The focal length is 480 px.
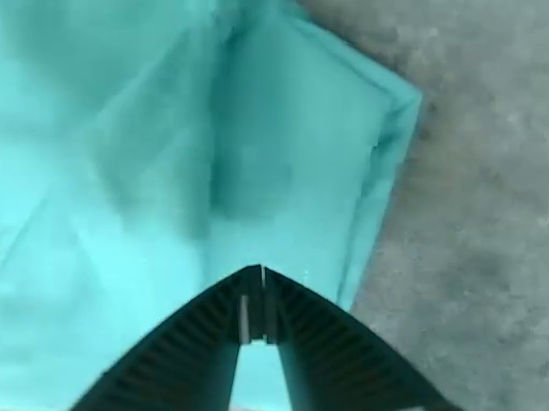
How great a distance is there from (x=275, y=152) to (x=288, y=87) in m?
0.019

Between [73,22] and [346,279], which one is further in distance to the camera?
[346,279]

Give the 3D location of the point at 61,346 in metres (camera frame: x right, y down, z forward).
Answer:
(-0.070, 0.046, 0.161)

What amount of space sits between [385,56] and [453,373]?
0.109 meters

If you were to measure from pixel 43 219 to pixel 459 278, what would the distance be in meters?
0.128

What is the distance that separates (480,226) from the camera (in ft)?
0.471

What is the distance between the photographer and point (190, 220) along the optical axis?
5.61 inches

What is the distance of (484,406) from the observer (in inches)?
6.67

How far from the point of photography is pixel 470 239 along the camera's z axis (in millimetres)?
145

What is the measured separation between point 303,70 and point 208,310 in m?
0.065

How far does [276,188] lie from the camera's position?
14.1cm

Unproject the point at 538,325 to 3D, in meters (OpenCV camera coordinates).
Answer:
(0.086, 0.039, 0.155)

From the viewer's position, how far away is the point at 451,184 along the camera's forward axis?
0.138m

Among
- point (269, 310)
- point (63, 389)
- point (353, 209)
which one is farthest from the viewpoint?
point (63, 389)

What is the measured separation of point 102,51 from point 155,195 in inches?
1.60

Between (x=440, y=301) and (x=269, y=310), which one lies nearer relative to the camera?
(x=269, y=310)

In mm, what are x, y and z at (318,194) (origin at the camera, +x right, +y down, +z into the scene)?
(13, -3, 141)

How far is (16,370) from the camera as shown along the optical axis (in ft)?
0.532

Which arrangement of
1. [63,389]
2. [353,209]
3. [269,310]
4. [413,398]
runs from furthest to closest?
1. [63,389]
2. [353,209]
3. [269,310]
4. [413,398]

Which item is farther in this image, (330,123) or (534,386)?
(534,386)

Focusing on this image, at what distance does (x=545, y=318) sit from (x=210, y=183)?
0.379 ft

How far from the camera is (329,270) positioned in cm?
15.2

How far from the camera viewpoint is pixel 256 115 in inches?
5.19
